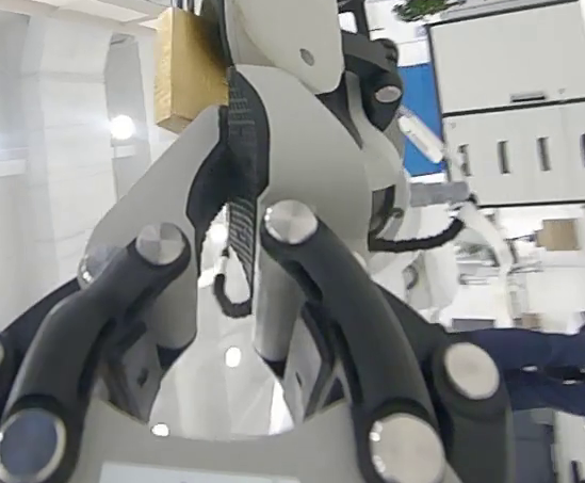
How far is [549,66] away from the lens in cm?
182.2

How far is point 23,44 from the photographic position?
343.5cm

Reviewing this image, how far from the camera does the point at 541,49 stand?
182.4cm

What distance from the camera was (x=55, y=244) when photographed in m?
3.858

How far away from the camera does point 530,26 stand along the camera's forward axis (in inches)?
72.20

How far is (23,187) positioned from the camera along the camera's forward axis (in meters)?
3.661

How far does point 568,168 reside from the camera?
71.40 inches

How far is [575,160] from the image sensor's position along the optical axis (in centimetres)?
180.5

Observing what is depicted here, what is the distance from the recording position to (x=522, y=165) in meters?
1.871
